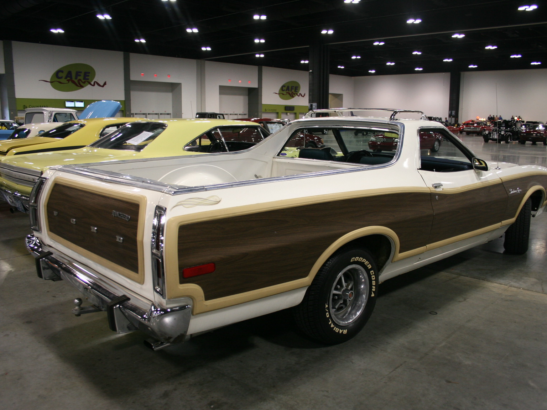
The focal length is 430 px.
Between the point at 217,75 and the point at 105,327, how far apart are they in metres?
31.1

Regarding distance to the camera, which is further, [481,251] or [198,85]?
[198,85]

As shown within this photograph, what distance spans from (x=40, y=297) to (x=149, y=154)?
2.66 metres

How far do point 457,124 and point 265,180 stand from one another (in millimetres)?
39267

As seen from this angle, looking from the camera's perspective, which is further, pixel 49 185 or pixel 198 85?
pixel 198 85

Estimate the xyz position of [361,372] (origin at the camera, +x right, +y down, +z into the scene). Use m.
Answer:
(0.56, 1.06, 2.71)

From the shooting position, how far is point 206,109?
105 ft

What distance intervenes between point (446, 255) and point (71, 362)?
3.11 metres

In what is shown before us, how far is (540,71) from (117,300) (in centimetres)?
4401

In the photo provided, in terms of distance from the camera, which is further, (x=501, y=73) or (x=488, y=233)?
(x=501, y=73)

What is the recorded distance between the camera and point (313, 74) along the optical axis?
22.9 meters

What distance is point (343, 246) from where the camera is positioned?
2.88 metres

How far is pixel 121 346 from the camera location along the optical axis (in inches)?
123

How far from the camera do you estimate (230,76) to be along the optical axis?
110ft

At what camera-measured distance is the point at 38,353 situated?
2.99 metres

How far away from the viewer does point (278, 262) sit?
2428 mm

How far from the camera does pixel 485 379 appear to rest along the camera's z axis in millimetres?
2620

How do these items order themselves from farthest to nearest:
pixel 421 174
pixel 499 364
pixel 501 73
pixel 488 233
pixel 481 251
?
pixel 501 73 → pixel 481 251 → pixel 488 233 → pixel 421 174 → pixel 499 364

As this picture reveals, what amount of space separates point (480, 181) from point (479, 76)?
136ft

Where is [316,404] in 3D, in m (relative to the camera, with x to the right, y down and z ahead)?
(0.24, 1.11, 2.39)

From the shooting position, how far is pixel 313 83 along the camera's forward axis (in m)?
23.1

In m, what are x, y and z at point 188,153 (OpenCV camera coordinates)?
(-1.25, -0.76, 6.37)

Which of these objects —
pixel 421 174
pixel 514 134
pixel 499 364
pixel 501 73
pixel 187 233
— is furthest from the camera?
pixel 501 73
